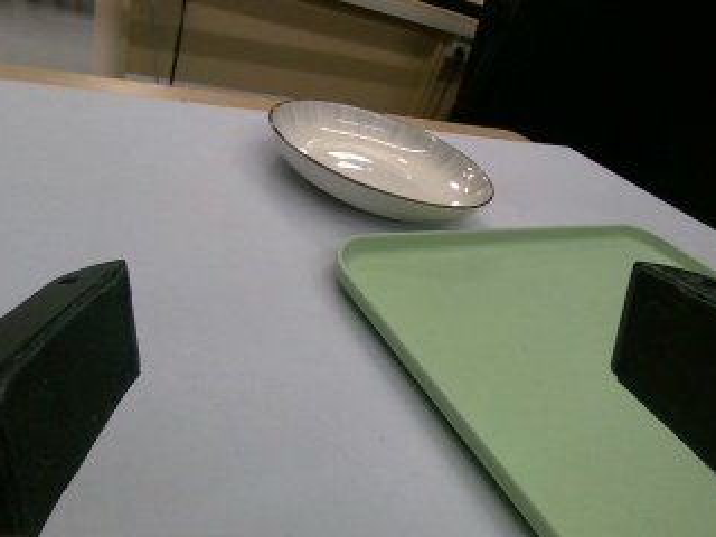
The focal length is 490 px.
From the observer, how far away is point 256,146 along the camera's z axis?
0.381m

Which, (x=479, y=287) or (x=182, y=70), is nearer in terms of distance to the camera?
(x=479, y=287)

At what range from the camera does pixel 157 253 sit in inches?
9.38

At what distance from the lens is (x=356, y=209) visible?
346 mm

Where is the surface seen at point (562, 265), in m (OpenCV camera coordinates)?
(0.155, -0.002, 0.380)

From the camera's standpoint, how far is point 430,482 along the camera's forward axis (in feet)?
0.612

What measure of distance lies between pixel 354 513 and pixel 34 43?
2487 mm

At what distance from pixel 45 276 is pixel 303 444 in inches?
5.30

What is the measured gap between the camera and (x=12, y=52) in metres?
1.839

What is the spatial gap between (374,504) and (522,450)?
0.252 feet

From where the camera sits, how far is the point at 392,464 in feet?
0.612

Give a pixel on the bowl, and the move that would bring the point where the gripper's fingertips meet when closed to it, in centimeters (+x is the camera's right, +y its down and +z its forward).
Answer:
(383, 157), offset (2.0, -10.1, 32.4)

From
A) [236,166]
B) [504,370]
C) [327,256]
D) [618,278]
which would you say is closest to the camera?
[504,370]

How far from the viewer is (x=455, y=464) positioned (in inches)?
7.74

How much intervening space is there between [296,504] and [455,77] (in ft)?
7.075

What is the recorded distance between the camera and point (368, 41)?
1.762 m

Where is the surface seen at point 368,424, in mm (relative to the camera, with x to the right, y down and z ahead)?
(4, 63, 198)

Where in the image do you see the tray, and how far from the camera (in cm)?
(522, 336), 28.3 cm

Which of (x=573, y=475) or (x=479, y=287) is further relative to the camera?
(x=479, y=287)
